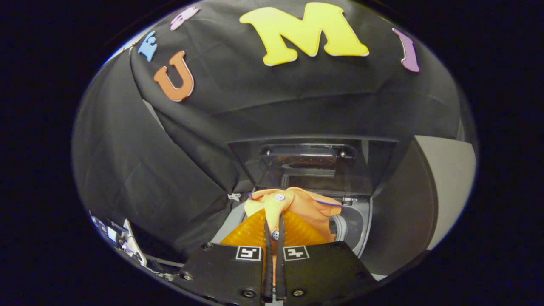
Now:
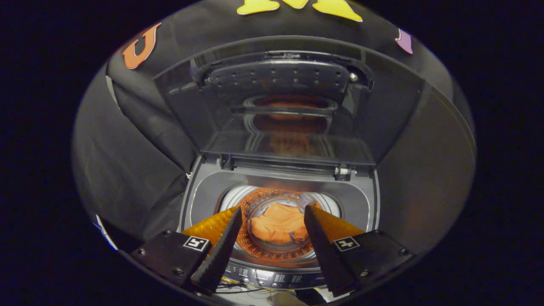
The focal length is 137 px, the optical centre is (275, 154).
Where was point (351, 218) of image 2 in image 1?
[353, 229]
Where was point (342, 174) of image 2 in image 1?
[347, 201]
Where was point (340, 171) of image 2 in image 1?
[345, 199]
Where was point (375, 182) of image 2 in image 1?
[370, 206]
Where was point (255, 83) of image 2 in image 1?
[295, 160]
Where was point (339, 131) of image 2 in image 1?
[340, 179]
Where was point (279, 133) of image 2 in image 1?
[308, 181]
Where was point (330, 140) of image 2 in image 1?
[336, 183]
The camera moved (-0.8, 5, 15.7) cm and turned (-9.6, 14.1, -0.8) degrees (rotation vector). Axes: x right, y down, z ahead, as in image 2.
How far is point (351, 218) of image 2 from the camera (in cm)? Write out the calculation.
Match in image 1: (353, 229)
Lens distortion: too large to triangulate
Depth: about 20.4 cm
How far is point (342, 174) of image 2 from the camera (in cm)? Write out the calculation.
Match in image 1: (347, 201)
Lens distortion: too large to triangulate
Depth: about 20.7 cm
